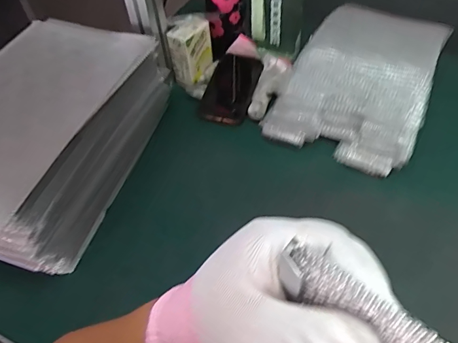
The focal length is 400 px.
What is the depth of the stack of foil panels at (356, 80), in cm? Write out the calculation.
Endpoints: (389, 14), (339, 163)
True span ≈ 24.5 cm
Span in the image = √((389 - 339)² + (163 - 14)²) = 157 px
Distance from the camera = focal length · true span / span in the image = 400 · 24.5 / 157 = 62.4 cm
